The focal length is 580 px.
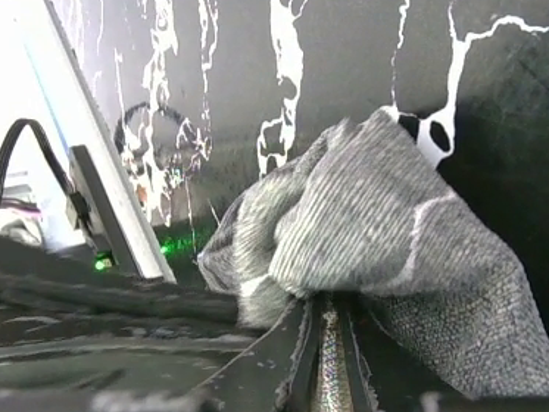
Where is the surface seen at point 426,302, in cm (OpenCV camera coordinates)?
(3.0, 1.9, 11.0)

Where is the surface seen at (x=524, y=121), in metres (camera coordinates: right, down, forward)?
(0.046, -0.016, 0.102)

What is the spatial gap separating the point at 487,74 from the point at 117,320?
0.089 metres

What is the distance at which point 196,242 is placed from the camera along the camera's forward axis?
270 mm

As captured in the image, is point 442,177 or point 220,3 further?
point 220,3

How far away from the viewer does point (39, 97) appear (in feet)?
1.717

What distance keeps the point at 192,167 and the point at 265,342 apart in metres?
0.161

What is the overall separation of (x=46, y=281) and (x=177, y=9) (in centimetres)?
14.2

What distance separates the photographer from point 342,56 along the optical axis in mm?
145

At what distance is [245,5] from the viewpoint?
0.183 m

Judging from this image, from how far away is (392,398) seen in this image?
74 mm

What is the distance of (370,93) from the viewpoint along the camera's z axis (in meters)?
0.139

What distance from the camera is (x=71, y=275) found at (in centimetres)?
12.6

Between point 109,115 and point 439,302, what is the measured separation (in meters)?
0.284

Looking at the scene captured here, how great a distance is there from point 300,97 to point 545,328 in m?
0.092

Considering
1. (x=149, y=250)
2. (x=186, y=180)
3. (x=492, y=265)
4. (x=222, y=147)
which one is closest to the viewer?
(x=492, y=265)

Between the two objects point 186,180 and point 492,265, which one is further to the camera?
point 186,180

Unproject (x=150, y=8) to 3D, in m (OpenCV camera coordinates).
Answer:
(-0.052, -0.085, 0.255)

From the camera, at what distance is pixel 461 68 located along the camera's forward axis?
0.113 m

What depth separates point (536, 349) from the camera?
0.330ft

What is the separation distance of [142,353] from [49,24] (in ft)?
1.222

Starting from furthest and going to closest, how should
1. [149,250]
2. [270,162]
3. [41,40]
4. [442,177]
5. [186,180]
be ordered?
[41,40] → [149,250] → [186,180] → [270,162] → [442,177]

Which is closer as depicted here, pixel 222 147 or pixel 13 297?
pixel 13 297
